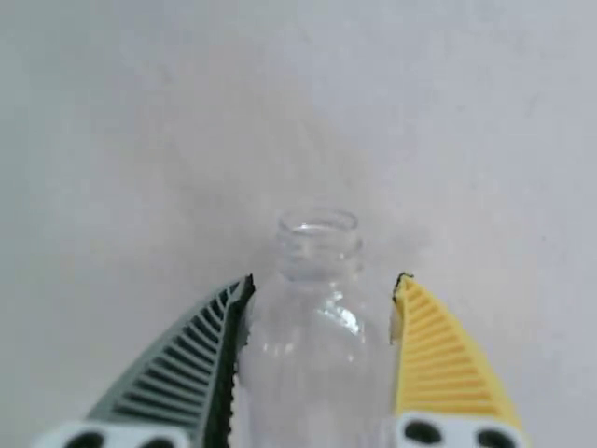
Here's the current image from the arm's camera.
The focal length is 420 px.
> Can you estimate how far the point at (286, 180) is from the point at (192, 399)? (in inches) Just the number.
3.4
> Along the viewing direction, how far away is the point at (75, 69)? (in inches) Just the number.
6.0
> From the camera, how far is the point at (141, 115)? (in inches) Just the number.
6.0
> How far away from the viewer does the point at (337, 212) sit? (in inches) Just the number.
5.9
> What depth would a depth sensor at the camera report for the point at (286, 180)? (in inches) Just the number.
6.0
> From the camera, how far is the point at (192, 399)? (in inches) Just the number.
3.3
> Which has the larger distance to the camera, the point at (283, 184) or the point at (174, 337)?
point at (283, 184)
